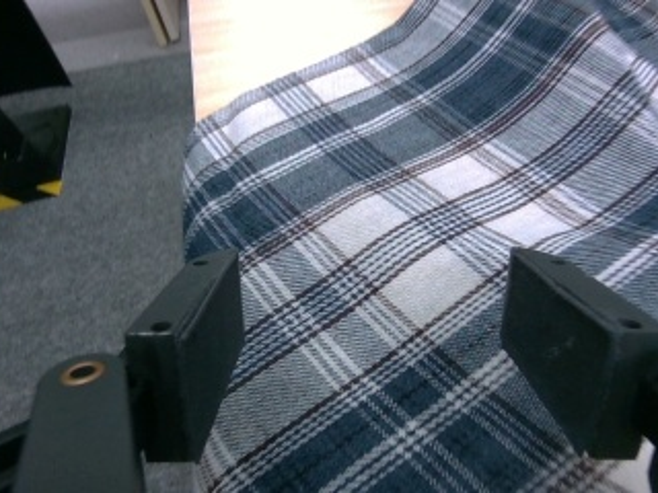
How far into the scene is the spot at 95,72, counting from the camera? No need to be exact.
about 140 centimeters
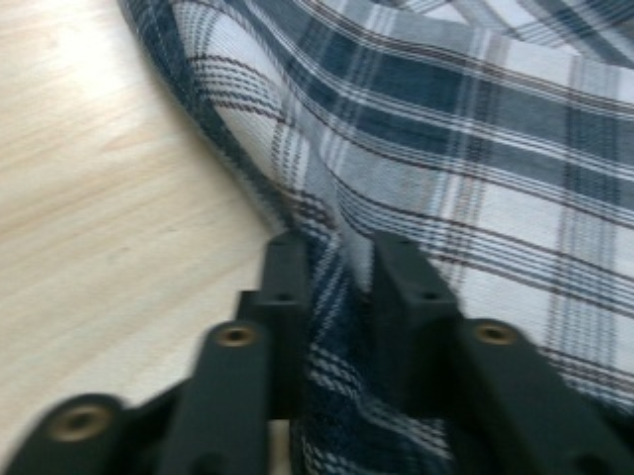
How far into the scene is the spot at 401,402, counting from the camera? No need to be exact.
about 7 centimeters
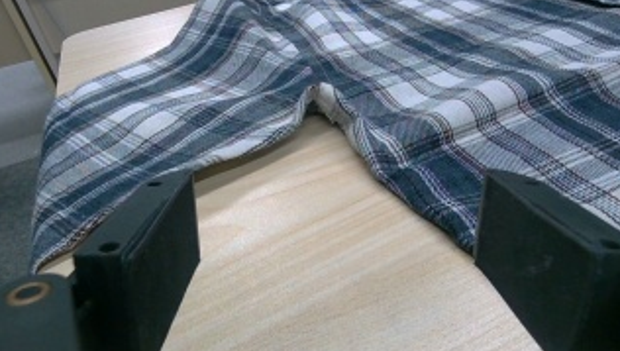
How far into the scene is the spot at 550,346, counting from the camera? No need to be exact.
about 8 centimeters
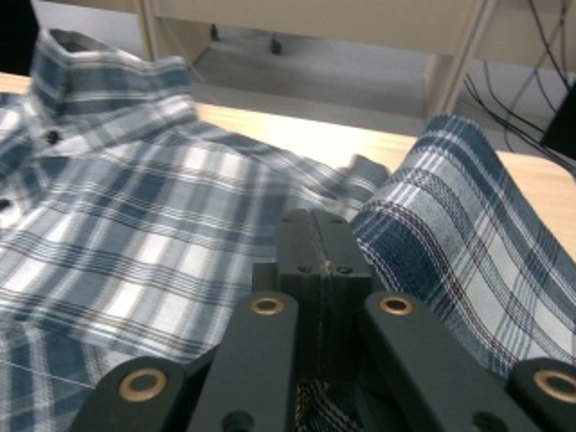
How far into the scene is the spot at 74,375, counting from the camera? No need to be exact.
about 18 centimeters
